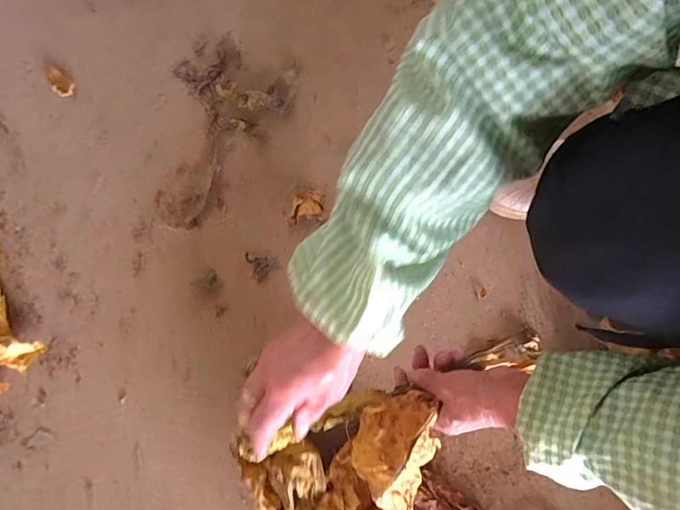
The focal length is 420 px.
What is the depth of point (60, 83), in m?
0.540
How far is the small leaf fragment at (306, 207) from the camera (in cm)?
51.6
